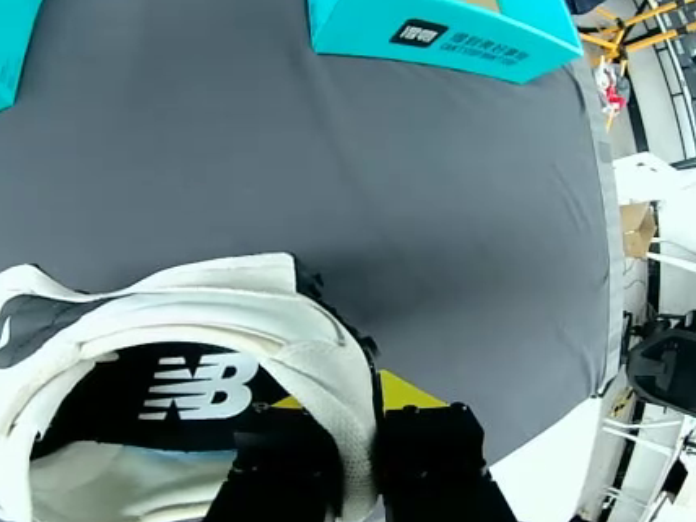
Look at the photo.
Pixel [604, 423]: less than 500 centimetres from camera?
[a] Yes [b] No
[a] Yes
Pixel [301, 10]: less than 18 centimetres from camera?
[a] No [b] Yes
[a] No
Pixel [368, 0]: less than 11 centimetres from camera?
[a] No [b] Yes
[a] No
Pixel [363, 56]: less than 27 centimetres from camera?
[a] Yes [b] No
[b] No
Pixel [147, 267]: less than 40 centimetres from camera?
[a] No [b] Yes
[b] Yes
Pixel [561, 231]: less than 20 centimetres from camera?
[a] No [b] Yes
[a] No
